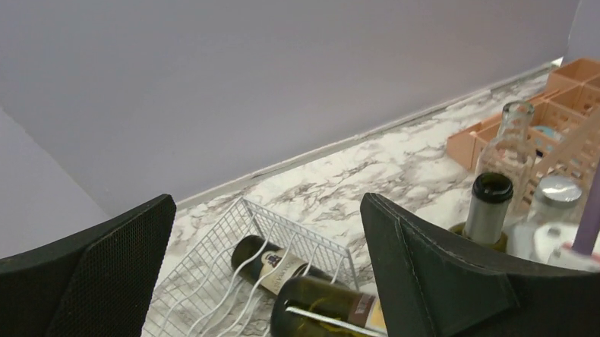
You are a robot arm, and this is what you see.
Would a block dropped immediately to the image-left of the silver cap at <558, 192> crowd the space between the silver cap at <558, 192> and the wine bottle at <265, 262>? Yes
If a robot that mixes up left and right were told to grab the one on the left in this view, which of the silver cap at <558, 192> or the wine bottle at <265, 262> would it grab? The silver cap
